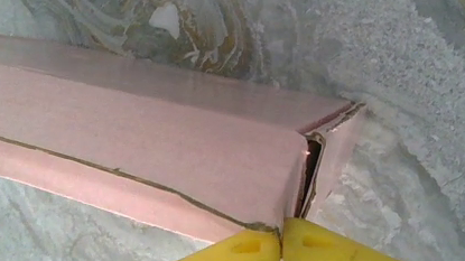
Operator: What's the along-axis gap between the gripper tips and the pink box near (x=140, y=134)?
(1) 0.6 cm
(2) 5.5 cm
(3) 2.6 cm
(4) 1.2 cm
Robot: 3
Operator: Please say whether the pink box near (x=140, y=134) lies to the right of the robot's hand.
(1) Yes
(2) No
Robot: 2
